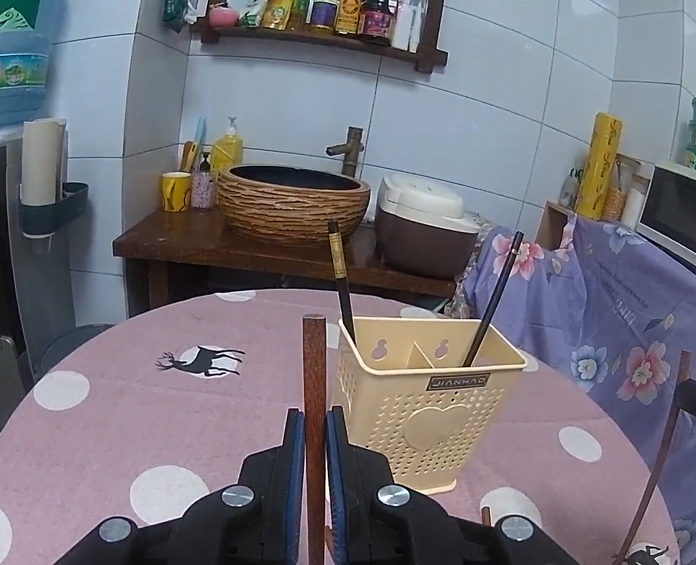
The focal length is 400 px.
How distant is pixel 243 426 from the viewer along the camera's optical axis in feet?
1.238

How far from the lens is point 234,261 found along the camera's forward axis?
841mm

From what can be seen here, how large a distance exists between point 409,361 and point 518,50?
4.245ft

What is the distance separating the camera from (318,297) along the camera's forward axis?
691mm

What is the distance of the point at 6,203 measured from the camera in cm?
54.6

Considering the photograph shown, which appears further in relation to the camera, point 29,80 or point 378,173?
point 378,173

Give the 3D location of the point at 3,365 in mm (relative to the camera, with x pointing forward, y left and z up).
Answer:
(629, 771, -169)

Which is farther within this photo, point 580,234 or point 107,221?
point 580,234

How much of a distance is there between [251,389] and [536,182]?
1289mm

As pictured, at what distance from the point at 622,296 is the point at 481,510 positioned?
873 mm

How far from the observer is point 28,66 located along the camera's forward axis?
20.75 inches

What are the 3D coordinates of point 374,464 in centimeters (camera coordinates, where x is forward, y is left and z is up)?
(8.7, -0.7, -4.3)

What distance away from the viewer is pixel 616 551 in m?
0.273

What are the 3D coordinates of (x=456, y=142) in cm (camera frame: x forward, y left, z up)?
(124.0, -36.6, 47.1)

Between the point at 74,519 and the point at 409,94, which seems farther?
the point at 409,94

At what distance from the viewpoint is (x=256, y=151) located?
1.195 m

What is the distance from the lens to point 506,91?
1.178 meters

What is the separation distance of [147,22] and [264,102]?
0.482 meters

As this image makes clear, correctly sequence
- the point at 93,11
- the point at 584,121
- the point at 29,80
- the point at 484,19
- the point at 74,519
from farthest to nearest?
the point at 584,121
the point at 484,19
the point at 93,11
the point at 29,80
the point at 74,519

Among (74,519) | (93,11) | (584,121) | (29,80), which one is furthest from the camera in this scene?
(584,121)

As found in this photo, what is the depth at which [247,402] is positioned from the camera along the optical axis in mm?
414

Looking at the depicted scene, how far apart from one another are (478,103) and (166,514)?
53.44 inches

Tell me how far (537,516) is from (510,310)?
61.2 cm
